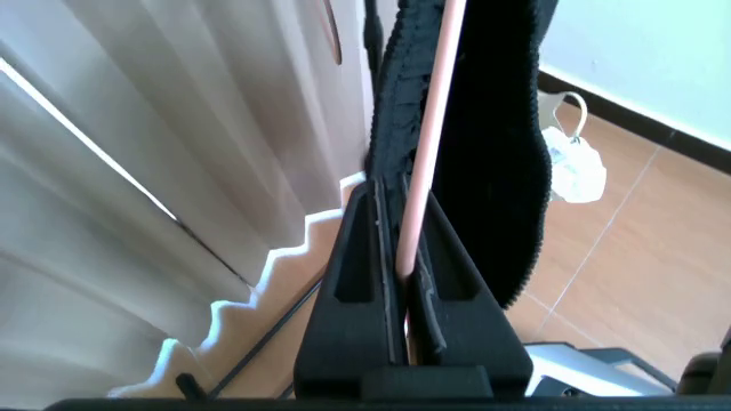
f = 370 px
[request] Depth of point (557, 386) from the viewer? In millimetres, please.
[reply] 816 mm
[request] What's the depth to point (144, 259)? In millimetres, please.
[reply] 851 mm
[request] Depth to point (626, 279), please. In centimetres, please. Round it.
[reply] 116 cm
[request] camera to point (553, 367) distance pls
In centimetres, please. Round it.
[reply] 82 cm
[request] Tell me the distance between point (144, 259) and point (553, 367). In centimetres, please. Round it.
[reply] 96 cm
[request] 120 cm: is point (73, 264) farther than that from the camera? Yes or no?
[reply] no
